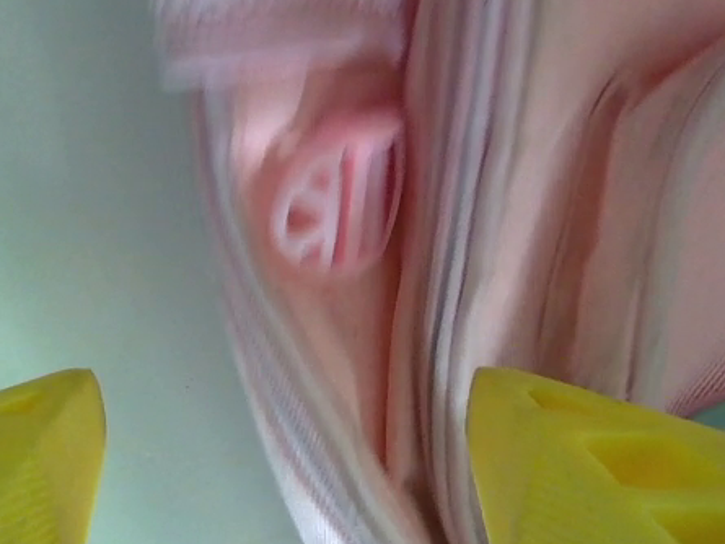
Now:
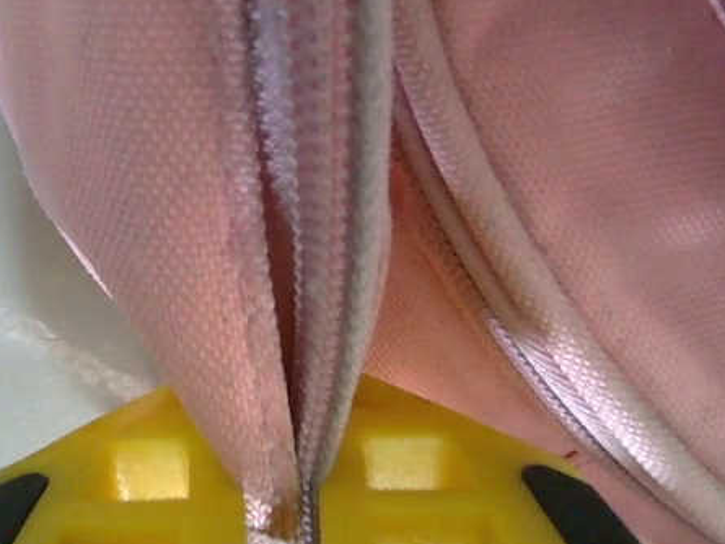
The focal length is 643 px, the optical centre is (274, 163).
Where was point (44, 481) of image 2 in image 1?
on the gripper
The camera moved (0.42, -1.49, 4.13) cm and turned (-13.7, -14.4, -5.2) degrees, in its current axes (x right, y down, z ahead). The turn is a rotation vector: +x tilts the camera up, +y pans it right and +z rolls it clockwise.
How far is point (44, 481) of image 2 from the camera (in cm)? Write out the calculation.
In image 1: it moves with the camera, so can't triangulate
Depth by eye ≈ 6.3 cm
